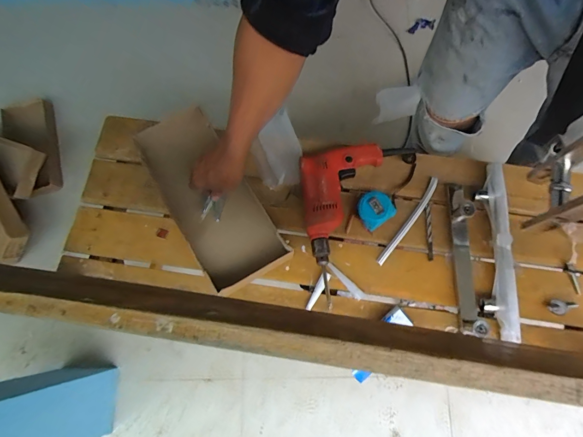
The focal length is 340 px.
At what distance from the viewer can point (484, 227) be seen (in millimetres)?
626

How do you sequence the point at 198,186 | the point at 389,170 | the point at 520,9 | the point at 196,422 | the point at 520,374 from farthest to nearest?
1. the point at 196,422
2. the point at 389,170
3. the point at 198,186
4. the point at 520,9
5. the point at 520,374

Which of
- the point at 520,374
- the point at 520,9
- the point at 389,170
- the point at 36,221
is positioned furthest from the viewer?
the point at 36,221

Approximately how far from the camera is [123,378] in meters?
1.034

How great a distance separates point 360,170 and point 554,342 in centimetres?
48.3

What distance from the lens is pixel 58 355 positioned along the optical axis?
1.044 meters

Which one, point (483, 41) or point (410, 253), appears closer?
point (483, 41)

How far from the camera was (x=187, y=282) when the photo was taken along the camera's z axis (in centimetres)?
67.8

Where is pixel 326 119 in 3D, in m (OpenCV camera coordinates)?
(0.135, -0.368, 1.241)

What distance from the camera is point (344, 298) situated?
629 millimetres

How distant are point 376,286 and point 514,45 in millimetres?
444

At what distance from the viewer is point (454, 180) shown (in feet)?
2.160

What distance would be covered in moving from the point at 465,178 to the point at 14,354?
1356 millimetres

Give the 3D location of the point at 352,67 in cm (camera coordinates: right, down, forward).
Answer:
(23.6, -57.3, 126.3)

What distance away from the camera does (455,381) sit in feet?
0.802

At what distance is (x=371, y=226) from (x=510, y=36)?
36.1 centimetres

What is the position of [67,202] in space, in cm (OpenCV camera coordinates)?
(-74.5, -5.3, 117.9)

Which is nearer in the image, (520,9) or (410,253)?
(520,9)

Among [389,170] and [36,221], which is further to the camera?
[36,221]

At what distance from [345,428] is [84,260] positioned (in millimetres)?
807

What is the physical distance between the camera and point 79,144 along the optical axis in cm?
127.4

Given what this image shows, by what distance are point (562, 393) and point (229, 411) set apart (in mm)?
953

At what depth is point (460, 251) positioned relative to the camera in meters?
0.622
